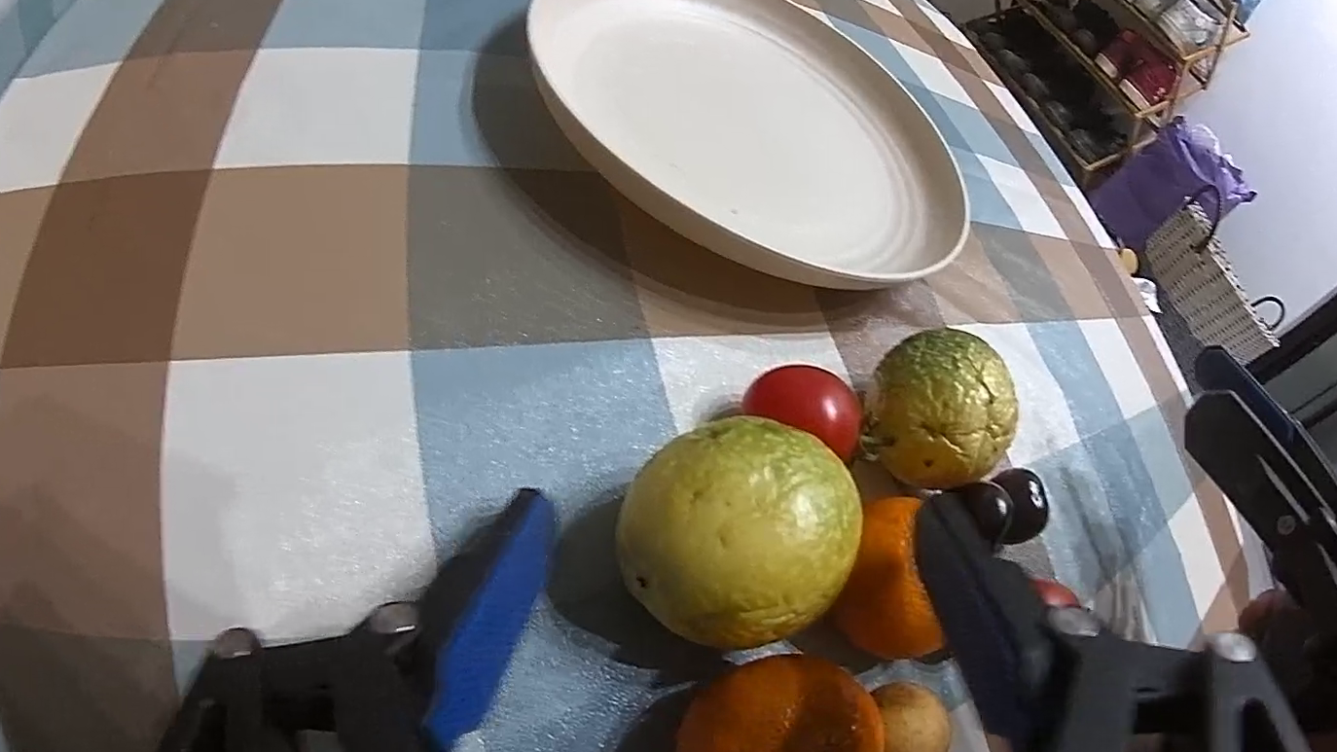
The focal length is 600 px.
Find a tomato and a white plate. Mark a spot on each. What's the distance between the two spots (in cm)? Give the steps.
Tomato: pixel (799, 395), depth ≈ 16.5 cm
White plate: pixel (740, 119), depth ≈ 26.8 cm
Gap in the image plane ≈ 12.0 cm
Depth gap = 26.8 - 16.5 = 10.3 cm
Total distance = √(gap in the image plane² + depth gap²) = √(12.0² + 10.3²) = 15.8 cm
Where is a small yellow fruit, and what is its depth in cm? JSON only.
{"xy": [919, 734], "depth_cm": 12.4}
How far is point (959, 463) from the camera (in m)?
0.170
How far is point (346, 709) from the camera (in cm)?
5.1
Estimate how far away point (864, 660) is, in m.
0.157
